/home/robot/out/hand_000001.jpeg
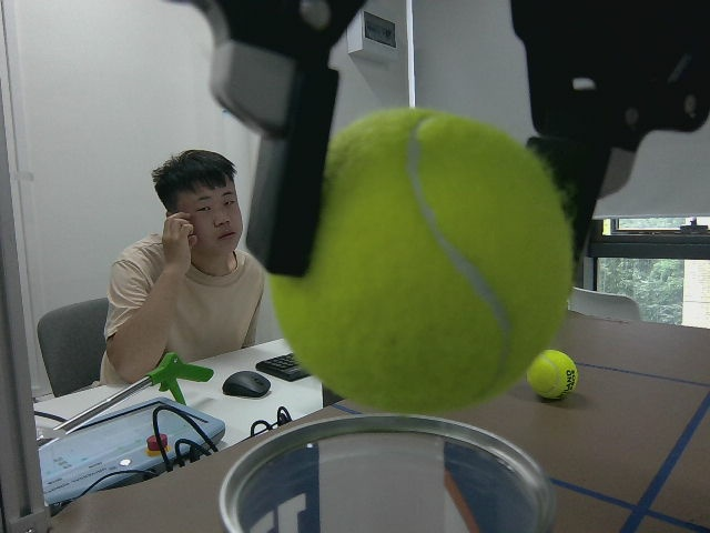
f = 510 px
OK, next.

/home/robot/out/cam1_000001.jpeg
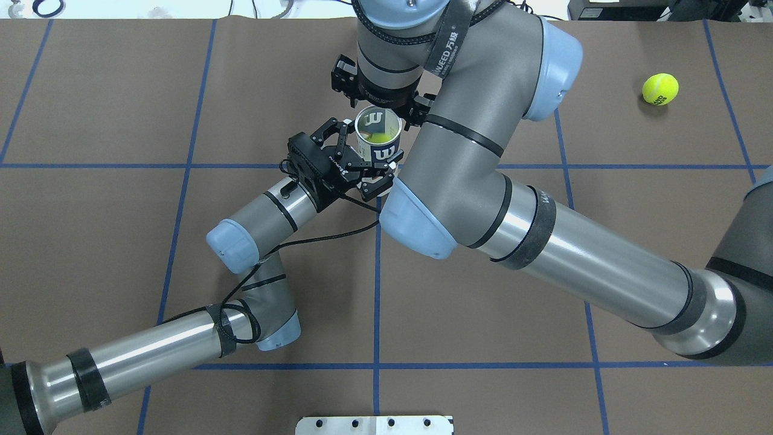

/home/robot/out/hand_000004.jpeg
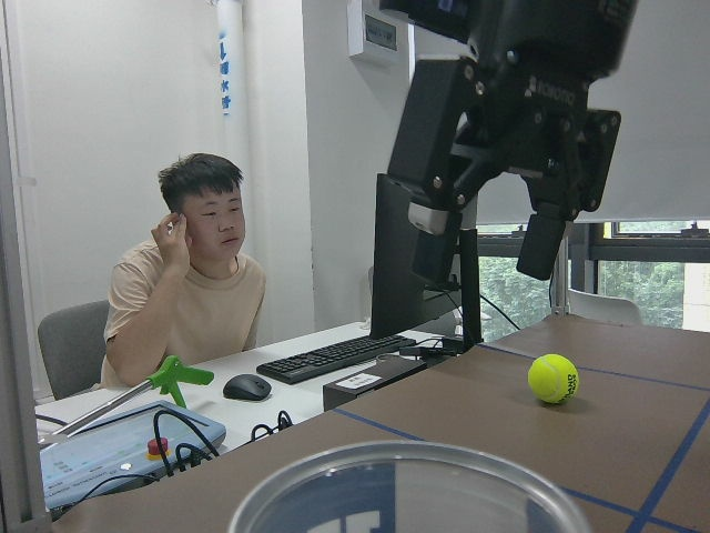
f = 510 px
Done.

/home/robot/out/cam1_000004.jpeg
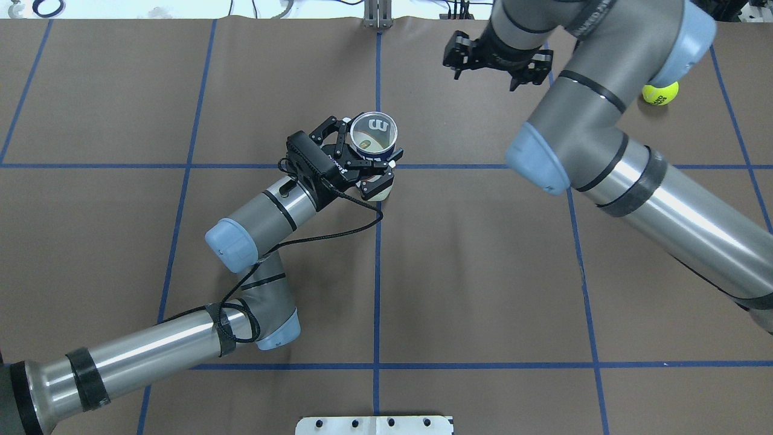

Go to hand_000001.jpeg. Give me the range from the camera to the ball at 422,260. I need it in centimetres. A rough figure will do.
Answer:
12 cm
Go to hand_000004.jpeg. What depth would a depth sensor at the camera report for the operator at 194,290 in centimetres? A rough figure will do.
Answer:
135 cm
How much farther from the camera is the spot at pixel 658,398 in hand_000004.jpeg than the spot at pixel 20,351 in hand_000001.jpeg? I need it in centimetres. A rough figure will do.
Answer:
31 cm
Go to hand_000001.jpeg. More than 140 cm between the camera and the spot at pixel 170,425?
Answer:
no
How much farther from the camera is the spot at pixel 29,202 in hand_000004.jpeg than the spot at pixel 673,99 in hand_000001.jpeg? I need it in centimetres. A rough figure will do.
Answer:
196 cm
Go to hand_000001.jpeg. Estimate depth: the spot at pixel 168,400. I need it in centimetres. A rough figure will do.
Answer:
97 cm
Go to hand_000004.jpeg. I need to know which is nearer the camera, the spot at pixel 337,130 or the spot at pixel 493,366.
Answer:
the spot at pixel 493,366
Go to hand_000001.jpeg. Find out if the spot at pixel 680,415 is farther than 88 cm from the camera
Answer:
no
